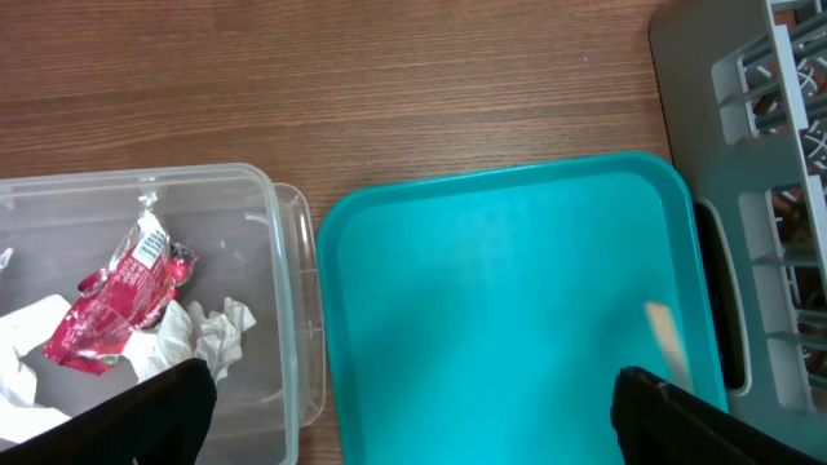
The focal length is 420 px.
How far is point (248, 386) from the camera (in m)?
0.326
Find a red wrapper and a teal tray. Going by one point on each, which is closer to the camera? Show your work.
Red wrapper: pixel (127, 292), depth ≈ 29.7 cm
Teal tray: pixel (495, 270), depth ≈ 34.2 cm
Compare the depths: 29.7 < 34.2
Closer: red wrapper
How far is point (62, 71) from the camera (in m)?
0.342
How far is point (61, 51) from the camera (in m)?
0.343
